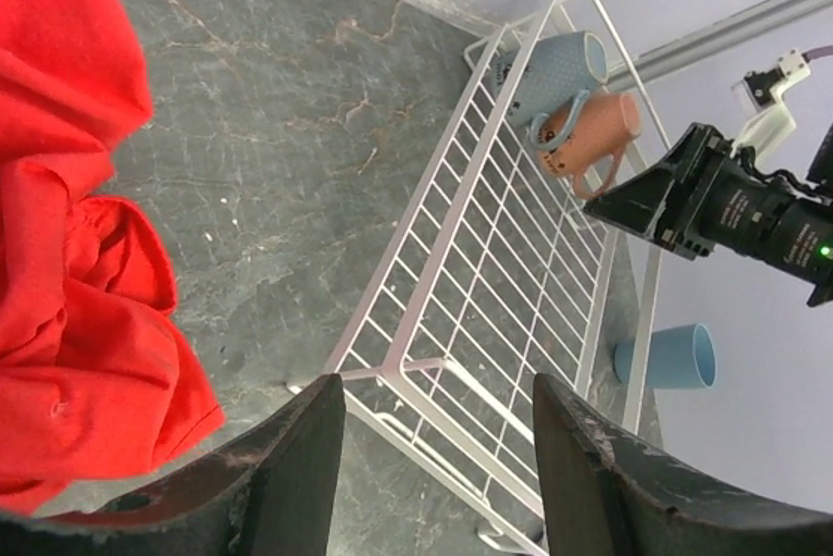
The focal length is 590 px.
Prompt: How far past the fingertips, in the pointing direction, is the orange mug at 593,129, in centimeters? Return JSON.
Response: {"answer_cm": 38.3}

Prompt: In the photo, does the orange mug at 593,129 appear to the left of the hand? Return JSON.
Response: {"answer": false}

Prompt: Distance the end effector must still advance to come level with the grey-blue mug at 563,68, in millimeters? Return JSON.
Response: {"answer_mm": 387}

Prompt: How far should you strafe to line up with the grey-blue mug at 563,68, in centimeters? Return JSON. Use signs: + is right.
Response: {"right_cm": 10.6}

